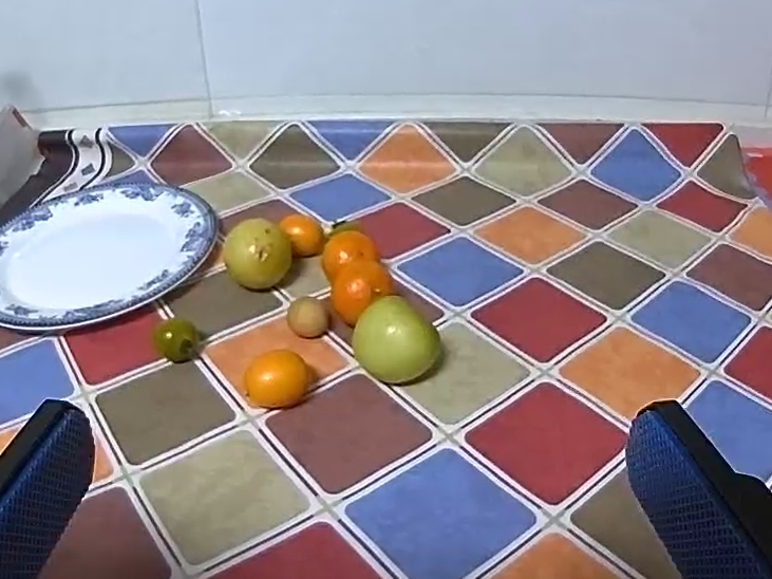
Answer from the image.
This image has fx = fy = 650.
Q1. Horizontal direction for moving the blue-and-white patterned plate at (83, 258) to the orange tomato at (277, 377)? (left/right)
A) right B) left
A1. A)

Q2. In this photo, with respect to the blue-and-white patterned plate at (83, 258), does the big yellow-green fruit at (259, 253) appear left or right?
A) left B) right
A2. B)

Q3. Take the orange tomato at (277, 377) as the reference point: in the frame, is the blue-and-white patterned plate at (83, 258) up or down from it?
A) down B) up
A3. B)

